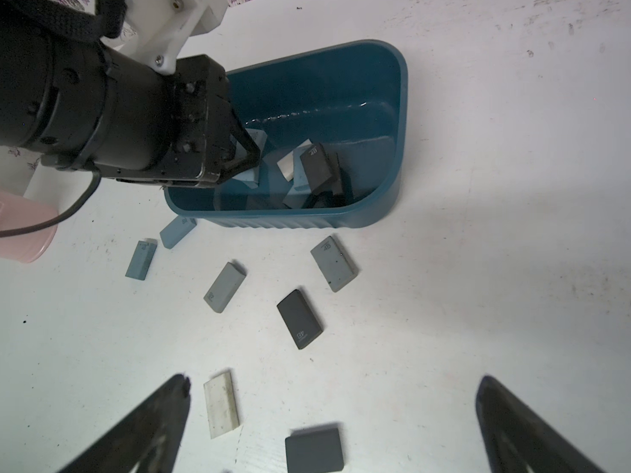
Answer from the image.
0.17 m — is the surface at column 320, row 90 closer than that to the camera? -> No.
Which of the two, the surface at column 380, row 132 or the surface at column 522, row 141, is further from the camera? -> The surface at column 380, row 132.
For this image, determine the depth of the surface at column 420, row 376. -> About 0.222 m.
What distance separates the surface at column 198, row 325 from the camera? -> About 0.317 m.
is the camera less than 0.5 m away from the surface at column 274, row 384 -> Yes.
